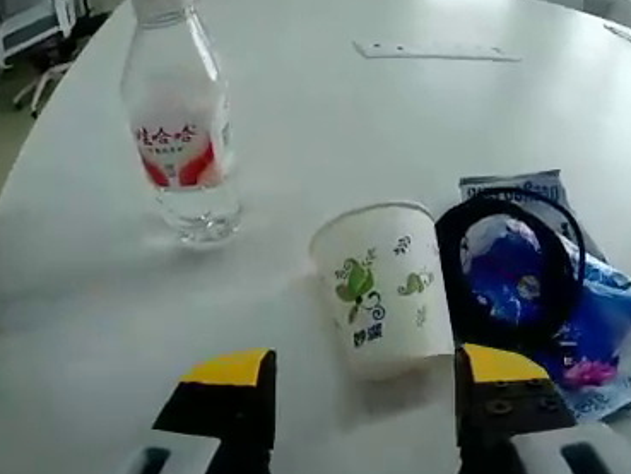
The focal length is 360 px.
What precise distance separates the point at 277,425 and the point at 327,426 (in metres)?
0.026

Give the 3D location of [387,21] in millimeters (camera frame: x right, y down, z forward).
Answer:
(117, -376, 541)

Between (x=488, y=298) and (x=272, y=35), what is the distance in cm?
46.6

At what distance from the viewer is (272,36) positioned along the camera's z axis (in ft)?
1.544

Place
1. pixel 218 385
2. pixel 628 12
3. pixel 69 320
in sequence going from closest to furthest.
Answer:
pixel 218 385, pixel 69 320, pixel 628 12

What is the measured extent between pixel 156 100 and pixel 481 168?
275 mm

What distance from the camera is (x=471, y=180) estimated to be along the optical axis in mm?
264

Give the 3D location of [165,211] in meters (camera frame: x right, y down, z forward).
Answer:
(-0.096, -0.014, 0.214)

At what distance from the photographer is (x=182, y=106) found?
153mm

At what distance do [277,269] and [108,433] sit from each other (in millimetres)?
154

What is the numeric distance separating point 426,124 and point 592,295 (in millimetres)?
234

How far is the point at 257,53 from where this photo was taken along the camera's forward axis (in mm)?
431

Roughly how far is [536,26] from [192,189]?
3.016ft

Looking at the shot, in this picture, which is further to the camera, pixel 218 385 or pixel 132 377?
pixel 132 377

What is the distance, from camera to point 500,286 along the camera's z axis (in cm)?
20.8

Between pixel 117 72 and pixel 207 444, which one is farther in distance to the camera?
pixel 117 72

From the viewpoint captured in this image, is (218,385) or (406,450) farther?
(406,450)

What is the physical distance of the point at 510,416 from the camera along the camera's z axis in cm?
5.9

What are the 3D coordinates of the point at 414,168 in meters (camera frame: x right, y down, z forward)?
(0.085, -0.058, 0.298)

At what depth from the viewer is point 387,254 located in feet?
0.558

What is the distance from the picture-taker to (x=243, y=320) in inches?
8.31

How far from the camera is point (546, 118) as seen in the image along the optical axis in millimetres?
369

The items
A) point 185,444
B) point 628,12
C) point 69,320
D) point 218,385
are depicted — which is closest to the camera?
point 185,444
